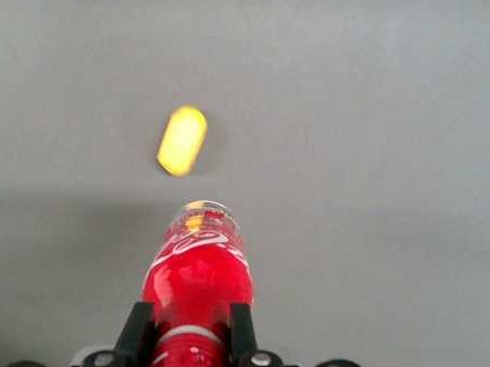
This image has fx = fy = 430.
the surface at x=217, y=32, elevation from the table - 0 mm
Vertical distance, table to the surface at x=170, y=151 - 42 mm
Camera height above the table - 538 mm
